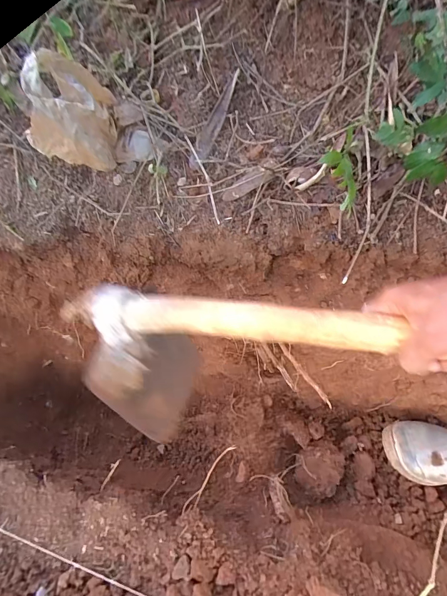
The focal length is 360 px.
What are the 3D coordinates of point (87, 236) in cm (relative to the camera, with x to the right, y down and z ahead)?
(-22.8, -10.3, 61.0)

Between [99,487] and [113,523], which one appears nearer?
[113,523]

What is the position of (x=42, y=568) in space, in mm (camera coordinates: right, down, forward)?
(-259, 385, 517)

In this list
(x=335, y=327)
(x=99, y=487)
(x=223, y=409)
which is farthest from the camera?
(x=223, y=409)

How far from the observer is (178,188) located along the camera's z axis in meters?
0.537

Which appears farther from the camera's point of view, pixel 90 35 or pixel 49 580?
pixel 90 35

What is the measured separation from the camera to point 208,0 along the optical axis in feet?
1.896

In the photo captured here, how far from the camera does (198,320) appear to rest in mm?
390

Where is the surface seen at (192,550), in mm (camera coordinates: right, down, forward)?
(-43, 348, 499)

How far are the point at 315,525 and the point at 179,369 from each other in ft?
1.054

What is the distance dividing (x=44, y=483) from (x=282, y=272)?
0.496 metres

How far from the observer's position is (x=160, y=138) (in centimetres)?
54.0

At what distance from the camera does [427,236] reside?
504 millimetres

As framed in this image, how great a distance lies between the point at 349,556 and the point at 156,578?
0.263 meters

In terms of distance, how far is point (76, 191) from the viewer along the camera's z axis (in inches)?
22.68

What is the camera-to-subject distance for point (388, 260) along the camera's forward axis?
0.522 meters

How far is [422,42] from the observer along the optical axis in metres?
0.362

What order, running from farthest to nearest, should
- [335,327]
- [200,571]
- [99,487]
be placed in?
1. [99,487]
2. [200,571]
3. [335,327]

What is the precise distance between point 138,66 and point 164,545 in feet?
2.400

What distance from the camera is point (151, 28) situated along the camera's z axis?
0.602 metres

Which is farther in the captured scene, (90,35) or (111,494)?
(90,35)

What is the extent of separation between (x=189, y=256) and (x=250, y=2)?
0.409 m

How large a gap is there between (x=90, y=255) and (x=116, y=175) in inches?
5.71
